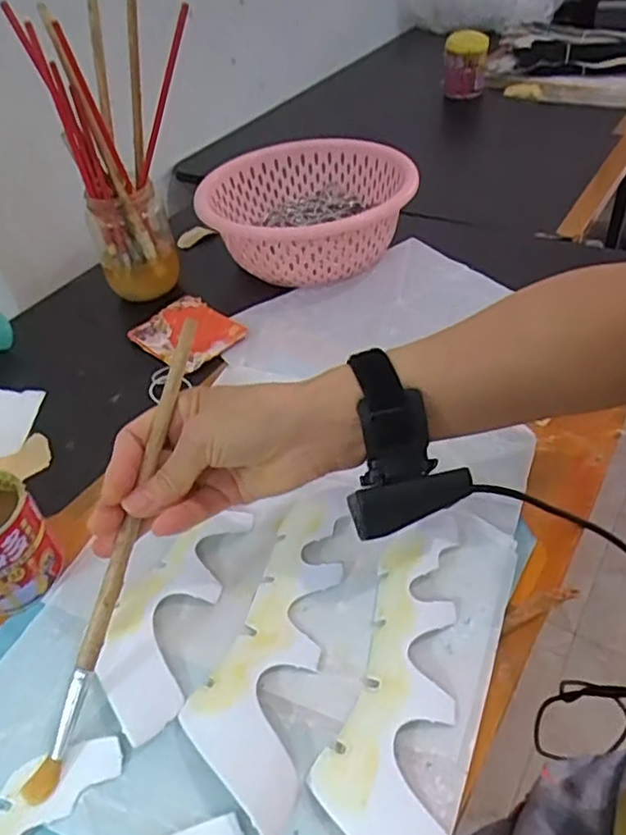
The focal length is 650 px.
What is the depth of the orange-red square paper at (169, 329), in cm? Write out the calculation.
Edges: (127, 334), (247, 330)
True span parallel to the image plane ~ 11.7 cm
Apparent span = sqrt((247 - 127)**2 + (334 - 330)**2) = 120 px
Distance from the camera = focal length * true span / apparent span = 650 * 11.7 / 120 = 63.4 cm
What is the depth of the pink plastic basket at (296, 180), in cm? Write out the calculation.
Edges: (195, 213), (419, 183)
True span parallel to the image plane ~ 24.5 cm
Apparent span = sqrt((419 - 195)**2 + (213 - 183)**2) = 226 px
Distance from the camera = focal length * true span / apparent span = 650 * 24.5 / 226 = 70.5 cm
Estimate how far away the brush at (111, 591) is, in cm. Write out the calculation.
Edges: (194, 333), (31, 806)
True span parallel to the image plane ~ 28.1 cm
Apparent span = sqrt((194 - 31)**2 + (806 - 333)**2) = 500 px
Distance from the camera = focal length * true span / apparent span = 650 * 28.1 / 500 = 36.5 cm
